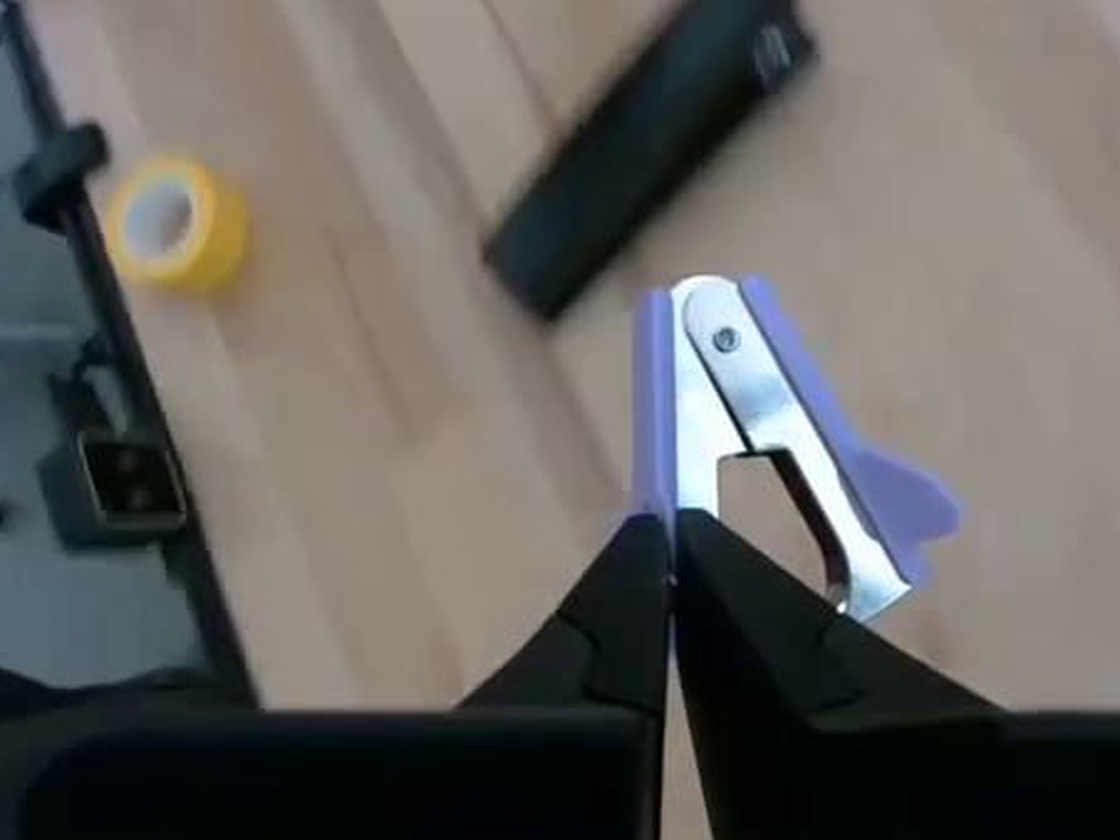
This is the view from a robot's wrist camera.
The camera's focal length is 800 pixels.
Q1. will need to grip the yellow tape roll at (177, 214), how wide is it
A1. 0.065 metres

